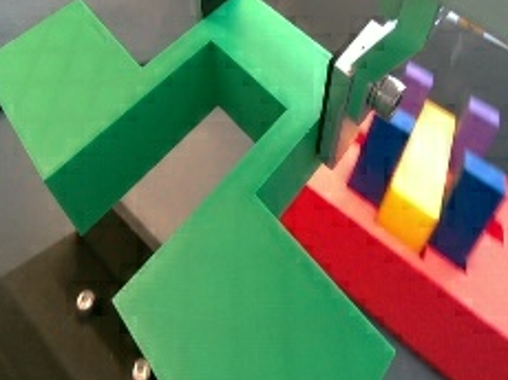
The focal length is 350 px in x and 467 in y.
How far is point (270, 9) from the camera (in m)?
0.140
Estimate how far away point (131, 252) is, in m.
0.215
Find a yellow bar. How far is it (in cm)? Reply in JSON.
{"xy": [411, 208], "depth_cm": 25.8}
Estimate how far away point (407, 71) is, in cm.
37.6
